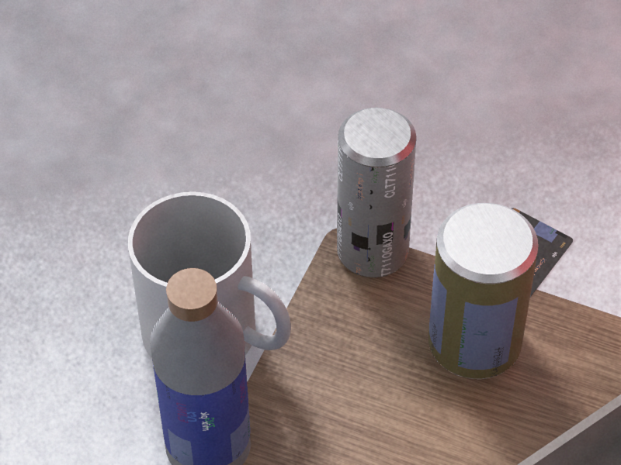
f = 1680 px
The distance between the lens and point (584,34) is 1.375 meters.
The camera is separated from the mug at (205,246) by 1.184 meters.
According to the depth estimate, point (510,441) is 1.141 meters from the camera.
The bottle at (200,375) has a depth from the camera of 1.023 meters.
